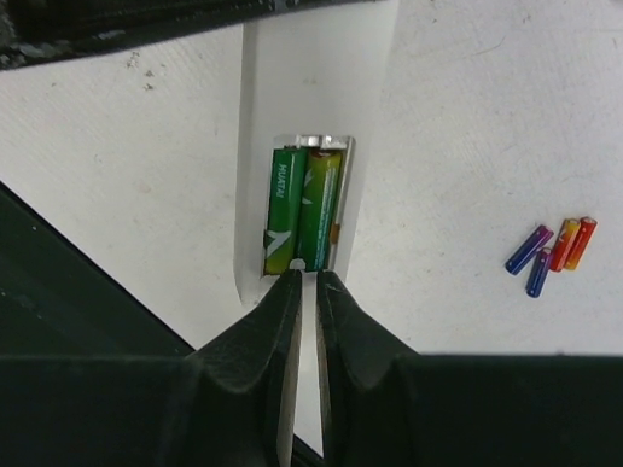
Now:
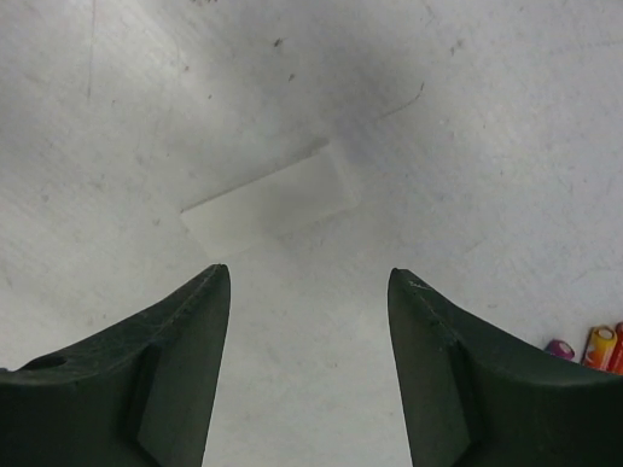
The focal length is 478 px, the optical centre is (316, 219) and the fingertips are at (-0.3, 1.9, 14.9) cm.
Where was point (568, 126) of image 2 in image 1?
[576, 76]
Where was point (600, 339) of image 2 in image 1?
[570, 225]
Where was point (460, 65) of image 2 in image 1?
[526, 30]
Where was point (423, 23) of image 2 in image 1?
[512, 2]
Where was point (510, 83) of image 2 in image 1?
[549, 45]
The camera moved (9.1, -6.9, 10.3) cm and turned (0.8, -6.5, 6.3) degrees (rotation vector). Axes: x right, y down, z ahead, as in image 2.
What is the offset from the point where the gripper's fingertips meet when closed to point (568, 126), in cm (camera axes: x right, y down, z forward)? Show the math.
Match in image 1: (576, 76)
Lens distortion: small
Corrected for the turn = (576, 76) rotated by (-0.8, 6.5, -6.3) degrees = (631, 41)
Disparity in y = 41 - 126 = -85 px
Pixels from centre = 41 - 219 = -178 px
Depth = (focal length * move down - pixels from centre * move ahead) / disparity = (478 * (-6.9) - (-178) * 10.3) / (-85) = (-3298.2 - (-1833.4)) / (-85) = -1464.8 / (-85) = 17.2 cm
Right of the camera = (x - centre x) * depth / focal length = (568 - 316) * 17.2 / 478 = 9.1 cm
Down from the camera = (y - centre y) * depth / focal length = (126 - 219) * 17.2 / 478 = -3.3 cm
Offset = (right, down, depth) - fingertips = (9.1, -3.3, 17.2) - (-0.3, 1.9, 14.9) = (9.4, -5.2, 2.3) cm
Between the fingers? no
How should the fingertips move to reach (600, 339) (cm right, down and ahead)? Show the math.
Match in image 1: (570, 225)
Lens distortion: small
Corrected for the turn = (570, 225) rotated by (-0.8, 6.5, -6.3) degrees = (644, 199)
Disparity in y = 199 - 339 = -140 px
Pixels from centre = 199 - 219 = -20 px
Depth = (focal length * move down - pixels from centre * move ahead) / disparity = (478 * (-6.9) - (-20) * 10.3) / (-140) = (-3298.2 - (-206)) / (-140) = -3092.2 / (-140) = 22.1 cm
Right of the camera ≈ 13.3 cm
Down from the camera ≈ 5.7 cm
Offset = (right, down, depth) - fingertips = (13.3, 5.7, 22.1) - (-0.3, 1.9, 14.9) = (13.6, 3.8, 7.2) cm
Between the fingers? no
